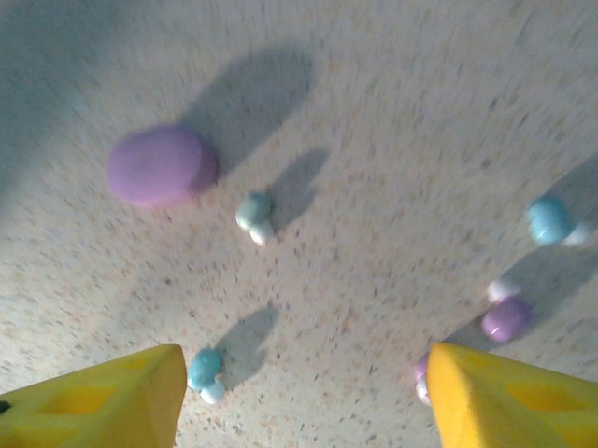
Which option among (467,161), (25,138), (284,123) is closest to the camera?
(467,161)

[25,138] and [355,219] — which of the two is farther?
[25,138]

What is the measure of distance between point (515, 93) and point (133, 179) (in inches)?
7.88

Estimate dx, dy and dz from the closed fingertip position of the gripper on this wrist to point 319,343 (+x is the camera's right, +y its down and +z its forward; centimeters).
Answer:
(0.8, 2.4, 9.2)

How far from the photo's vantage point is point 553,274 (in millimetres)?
165

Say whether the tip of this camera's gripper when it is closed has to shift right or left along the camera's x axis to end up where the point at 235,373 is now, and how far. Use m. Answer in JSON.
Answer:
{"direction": "left", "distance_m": 0.035}

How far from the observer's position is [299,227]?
0.196 metres

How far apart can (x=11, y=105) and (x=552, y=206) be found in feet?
1.114

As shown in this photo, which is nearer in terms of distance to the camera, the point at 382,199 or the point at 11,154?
the point at 382,199

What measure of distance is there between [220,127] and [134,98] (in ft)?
0.220

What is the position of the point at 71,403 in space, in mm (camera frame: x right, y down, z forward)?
(-45, 34, 70)

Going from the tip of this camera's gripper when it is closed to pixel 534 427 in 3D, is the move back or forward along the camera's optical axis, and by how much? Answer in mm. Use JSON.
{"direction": "back", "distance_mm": 38}

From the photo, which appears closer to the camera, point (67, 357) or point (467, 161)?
point (467, 161)

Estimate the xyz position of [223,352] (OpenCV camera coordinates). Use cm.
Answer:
(-4.1, 6.7, 19.6)

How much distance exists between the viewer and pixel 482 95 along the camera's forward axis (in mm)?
183

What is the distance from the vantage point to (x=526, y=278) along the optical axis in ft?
0.549

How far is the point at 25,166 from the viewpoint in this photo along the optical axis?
0.247 m

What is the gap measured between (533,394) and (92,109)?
27.3 centimetres

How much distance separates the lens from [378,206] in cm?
18.8

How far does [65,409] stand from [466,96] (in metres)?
0.201

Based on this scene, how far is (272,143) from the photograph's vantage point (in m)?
0.206

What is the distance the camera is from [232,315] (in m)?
0.198

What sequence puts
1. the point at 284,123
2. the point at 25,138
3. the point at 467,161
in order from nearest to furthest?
the point at 467,161 < the point at 284,123 < the point at 25,138

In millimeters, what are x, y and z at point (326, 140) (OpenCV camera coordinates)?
(14, -48, 199)

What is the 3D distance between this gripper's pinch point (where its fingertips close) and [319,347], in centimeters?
9.6

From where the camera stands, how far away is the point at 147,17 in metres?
0.240

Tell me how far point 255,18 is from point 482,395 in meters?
0.229
